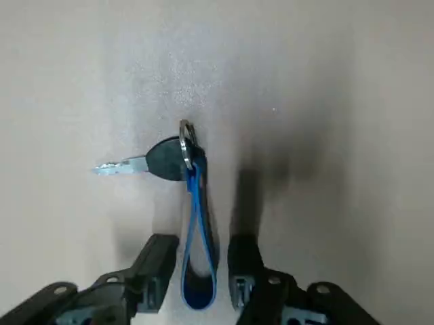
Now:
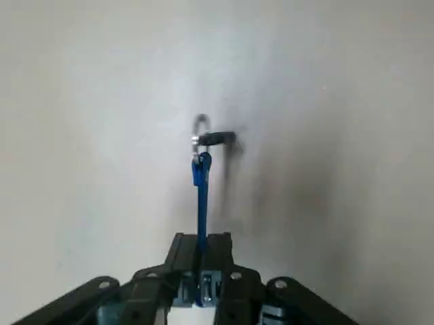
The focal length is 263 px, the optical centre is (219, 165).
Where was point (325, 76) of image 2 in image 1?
[274, 89]
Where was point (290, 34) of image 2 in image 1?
[218, 36]
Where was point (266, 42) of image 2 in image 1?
[186, 51]
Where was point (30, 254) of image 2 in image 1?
out of view
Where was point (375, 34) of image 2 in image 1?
[334, 24]
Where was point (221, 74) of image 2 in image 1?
[129, 103]
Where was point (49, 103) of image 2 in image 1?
out of view
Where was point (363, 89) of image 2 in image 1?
[329, 102]
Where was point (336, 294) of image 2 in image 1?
out of view
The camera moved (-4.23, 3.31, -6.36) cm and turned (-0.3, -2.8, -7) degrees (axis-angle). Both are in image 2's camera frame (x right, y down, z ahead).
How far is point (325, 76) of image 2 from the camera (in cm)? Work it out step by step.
In image 1: (274, 89)
Lens distortion: small
With the camera's turn undone = (274, 89) rotated by (0.3, 2.8, 7) degrees = (297, 95)
Shift in x = 297 - 325 = -28 px
Pixels from centre = 297 - 219 = 78 px
Depth = (focal length · move right - pixels from centre · move ahead) / shift = (263 · (-4.23) - 78 · (-6.36)) / (-28) = (-1112.49 - (-496.08)) / (-28) = -616.41 / (-28) = 22.0 cm
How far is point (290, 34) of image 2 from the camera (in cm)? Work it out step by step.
In image 1: (218, 36)
Lens distortion: small
With the camera's turn undone = (218, 36) rotated by (0.3, 2.8, 7) degrees = (247, 36)
Shift in x = 247 - 290 = -43 px
Pixels from centre = 247 - 219 = 28 px
Depth = (focal length · move right - pixels from centre · move ahead) / shift = (263 · (-4.23) - 28 · (-6.36)) / (-43) = (-1112.49 - (-178.08)) / (-43) = -934.41 / (-43) = 21.7 cm
